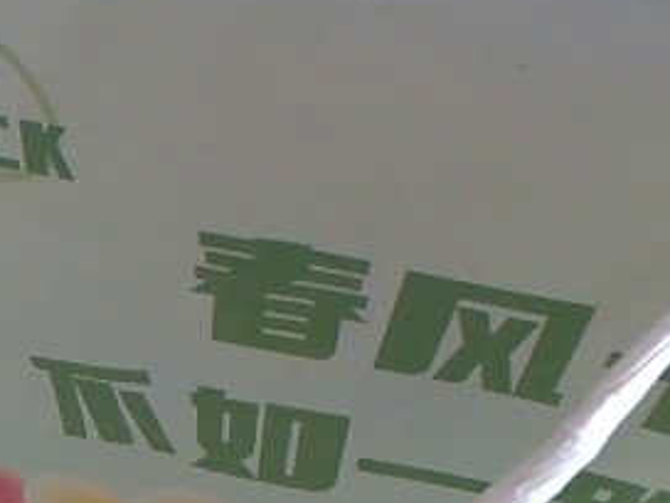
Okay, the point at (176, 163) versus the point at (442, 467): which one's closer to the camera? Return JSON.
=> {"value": "point at (176, 163)"}
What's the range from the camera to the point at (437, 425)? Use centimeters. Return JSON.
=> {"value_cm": 12.2}
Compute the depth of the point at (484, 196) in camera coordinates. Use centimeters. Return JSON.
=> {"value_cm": 9.8}
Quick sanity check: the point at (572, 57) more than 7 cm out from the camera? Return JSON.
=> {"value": true}
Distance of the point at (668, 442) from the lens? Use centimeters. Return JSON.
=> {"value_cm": 11.4}
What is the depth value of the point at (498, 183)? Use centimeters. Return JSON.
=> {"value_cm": 9.7}
